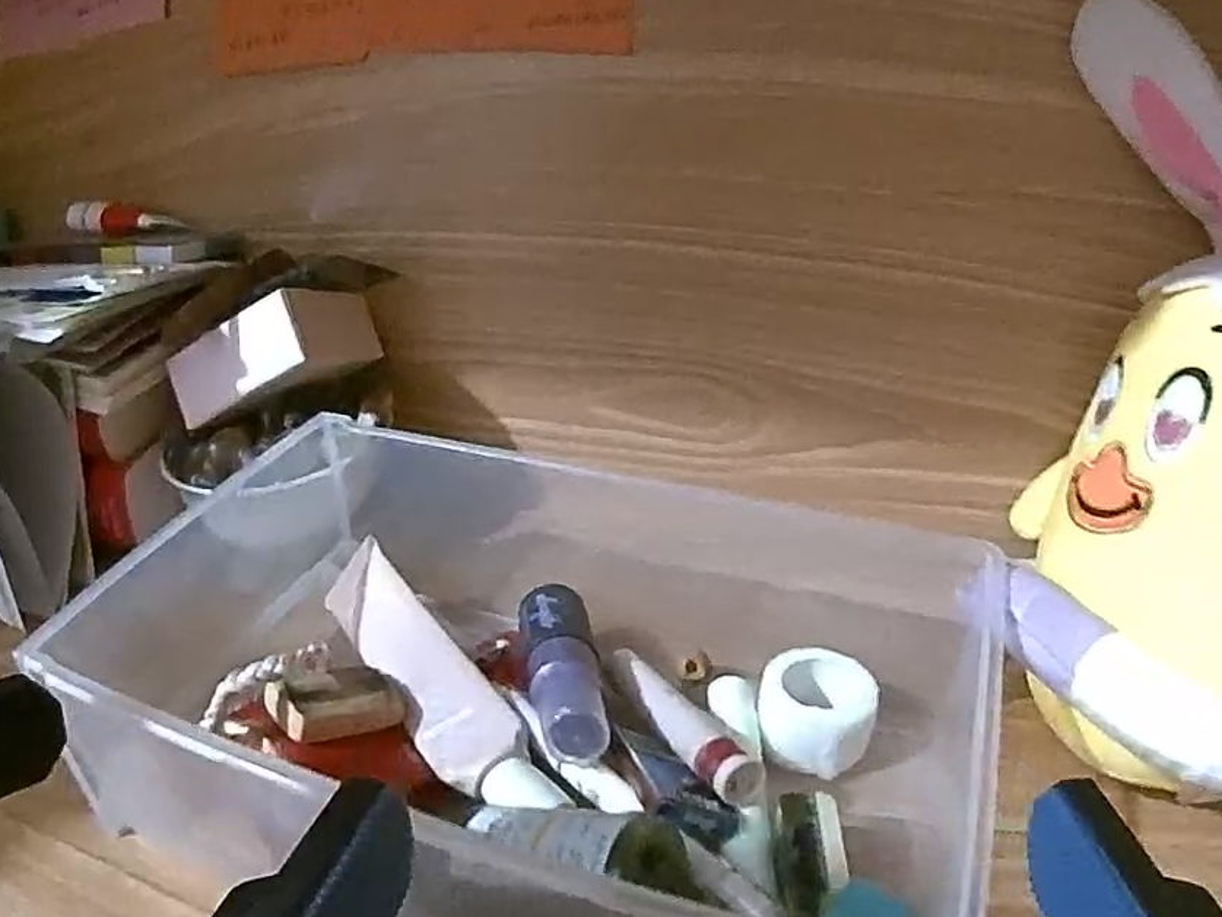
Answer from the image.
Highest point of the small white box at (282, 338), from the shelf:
117 millimeters
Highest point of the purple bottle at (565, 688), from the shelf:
40 millimeters
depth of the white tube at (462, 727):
271 millimeters
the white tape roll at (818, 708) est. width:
38 millimeters
